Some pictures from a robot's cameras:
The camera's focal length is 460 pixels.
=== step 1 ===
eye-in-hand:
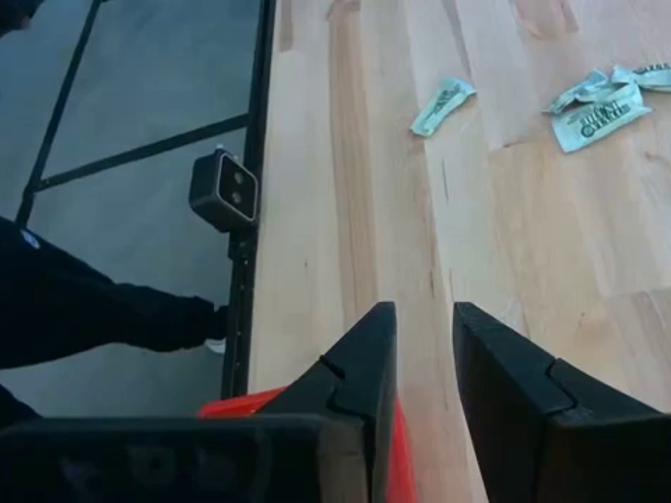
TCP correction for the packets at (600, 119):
Right by 13.1 cm, up by 3.0 cm
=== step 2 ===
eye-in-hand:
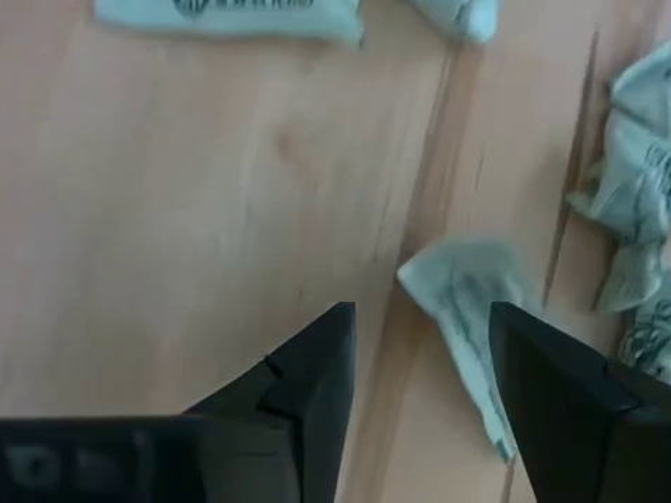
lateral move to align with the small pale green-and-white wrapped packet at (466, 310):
Right by 0.9 cm
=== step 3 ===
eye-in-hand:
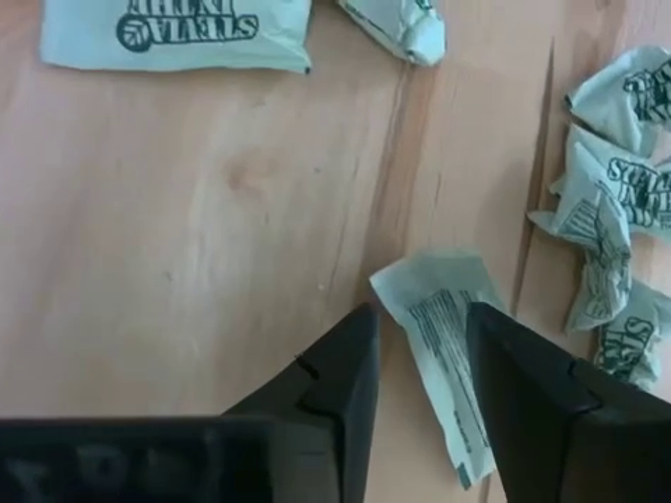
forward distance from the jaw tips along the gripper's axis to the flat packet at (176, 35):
2.2 cm
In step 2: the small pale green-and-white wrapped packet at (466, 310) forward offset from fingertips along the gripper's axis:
0.6 cm
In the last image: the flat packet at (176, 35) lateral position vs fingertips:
Left by 6.1 cm
